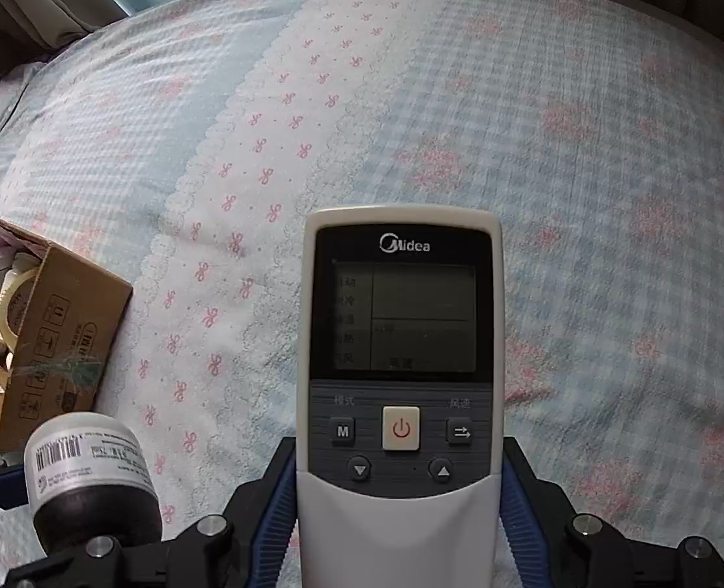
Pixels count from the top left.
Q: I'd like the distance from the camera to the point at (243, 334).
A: 11.4 in
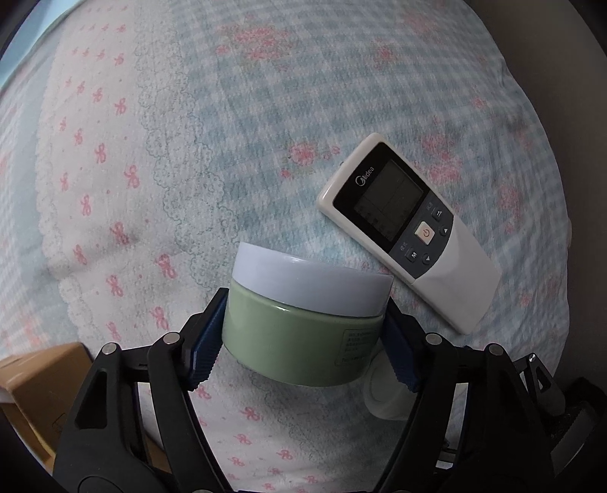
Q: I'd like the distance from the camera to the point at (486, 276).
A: 4.7 in
